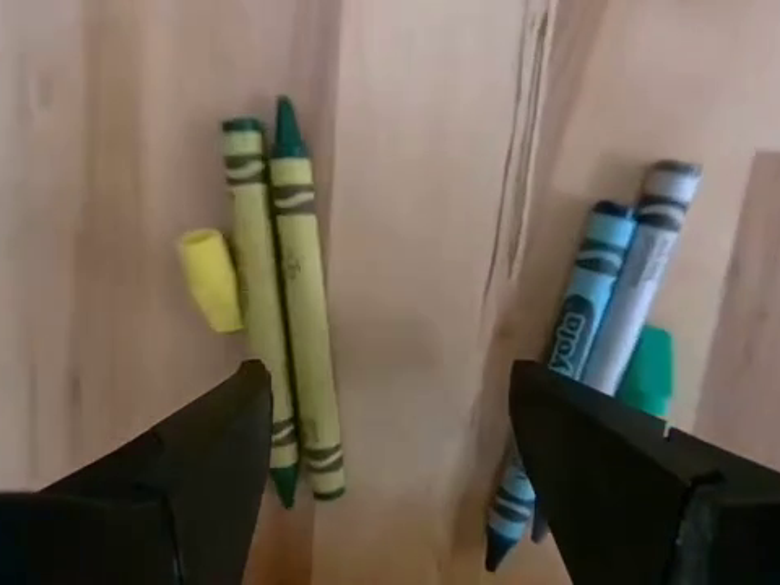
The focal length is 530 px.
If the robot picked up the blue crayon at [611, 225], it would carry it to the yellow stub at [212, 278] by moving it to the left in the frame.
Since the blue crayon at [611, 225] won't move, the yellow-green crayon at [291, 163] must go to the right in the image to meet it.
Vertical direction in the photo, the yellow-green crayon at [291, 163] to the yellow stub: down.
